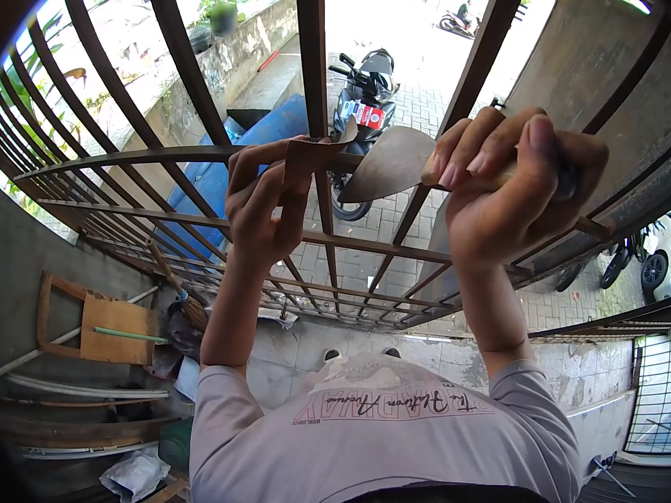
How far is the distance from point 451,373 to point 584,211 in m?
1.477

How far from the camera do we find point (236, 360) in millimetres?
370

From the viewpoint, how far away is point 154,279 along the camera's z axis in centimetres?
145.0

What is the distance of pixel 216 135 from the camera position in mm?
236

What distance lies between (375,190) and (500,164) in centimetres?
10.1

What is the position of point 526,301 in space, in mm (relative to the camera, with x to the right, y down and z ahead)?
(1521, 403, 1643)

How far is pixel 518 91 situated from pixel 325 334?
61.79 inches

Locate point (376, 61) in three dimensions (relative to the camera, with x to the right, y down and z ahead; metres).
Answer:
(0.323, -1.649, 1.776)

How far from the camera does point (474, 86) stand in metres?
0.132

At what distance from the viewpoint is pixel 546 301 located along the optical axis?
1.631 metres

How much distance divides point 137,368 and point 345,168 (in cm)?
179.0

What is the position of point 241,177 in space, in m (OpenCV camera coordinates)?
(-0.085, -0.066, 0.215)

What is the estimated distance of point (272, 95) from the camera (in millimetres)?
1966

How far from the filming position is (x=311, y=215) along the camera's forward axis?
196.4 cm

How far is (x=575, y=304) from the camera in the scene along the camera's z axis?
1568 millimetres

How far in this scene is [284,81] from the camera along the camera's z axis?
2.030 metres

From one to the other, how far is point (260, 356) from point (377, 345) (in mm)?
689
